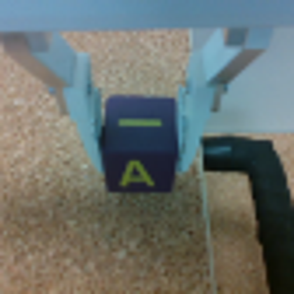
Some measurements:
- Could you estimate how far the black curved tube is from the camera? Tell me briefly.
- About 28.9 cm from the camera.
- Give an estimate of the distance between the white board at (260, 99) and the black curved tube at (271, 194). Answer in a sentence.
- The distance is about 29.2 cm.
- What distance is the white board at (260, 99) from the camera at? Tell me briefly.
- 55.2 cm from the camera.
